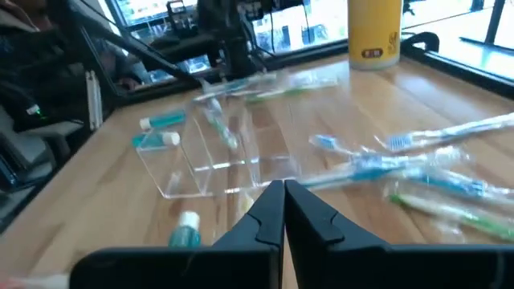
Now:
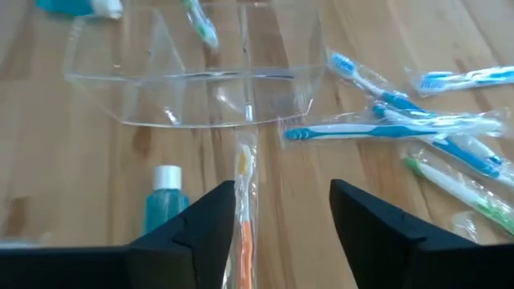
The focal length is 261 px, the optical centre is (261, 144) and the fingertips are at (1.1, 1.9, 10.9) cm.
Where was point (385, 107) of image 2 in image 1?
[360, 160]
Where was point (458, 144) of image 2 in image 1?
[433, 175]
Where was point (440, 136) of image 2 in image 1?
[412, 171]
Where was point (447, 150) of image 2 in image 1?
[424, 181]
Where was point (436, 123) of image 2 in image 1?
[404, 162]
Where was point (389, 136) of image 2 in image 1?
[366, 178]
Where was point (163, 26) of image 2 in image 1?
[204, 143]
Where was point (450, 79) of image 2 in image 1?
[413, 136]
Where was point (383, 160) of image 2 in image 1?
[370, 199]
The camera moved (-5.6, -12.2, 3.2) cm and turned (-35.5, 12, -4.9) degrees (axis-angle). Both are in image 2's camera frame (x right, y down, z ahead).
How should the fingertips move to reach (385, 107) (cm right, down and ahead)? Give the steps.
In image 1: (360, 160)
Lens distortion: small
Corrected for the turn = (360, 160) rotated by (35.5, -12, 4.9) degrees = (316, -7)
Parallax in y = -7 - 107 = -114 px
Pixels from centre = -7 - 144 = -151 px
Depth = (focal length * move down - pixels from centre * move ahead) / parallax = (261 * (-12.2) - (-151) * 3.2) / (-114) = (-3184.2 - (-483.2)) / (-114) = -2701 / (-114) = 23.7 cm
Right of the camera = (x - centre x) * depth / focal length = (385 - 261) * 23.7 / 261 = 11.3 cm
Down from the camera = (y - centre y) * depth / focal length = (107 - 144) * 23.7 / 261 = -3.4 cm
Offset = (right, down, depth) - fingertips = (11.3, -3.4, 23.7) - (1.1, 1.9, 10.9) = (10.2, -5.3, 12.8) cm
Between the fingers? no
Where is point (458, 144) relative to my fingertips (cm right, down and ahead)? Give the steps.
In image 1: (433, 175)
Lens distortion: small
Corrected for the turn = (433, 175) rotated by (35.5, -12, 4.9) degrees = (380, 20)
Parallax in y = 20 - 144 = -124 px
Pixels from centre = 20 - 144 = -124 px
Depth = (focal length * move down - pixels from centre * move ahead) / parallax = (261 * (-12.2) - (-124) * 3.2) / (-124) = (-3184.2 - (-396.8)) / (-124) = -2787.4 / (-124) = 22.5 cm
Right of the camera ≈ 17.3 cm
Down from the camera ≈ 0.1 cm
Offset = (right, down, depth) - fingertips = (17.3, 0.1, 22.5) - (1.1, 1.9, 10.9) = (16.2, -1.8, 11.6) cm
Between the fingers? no
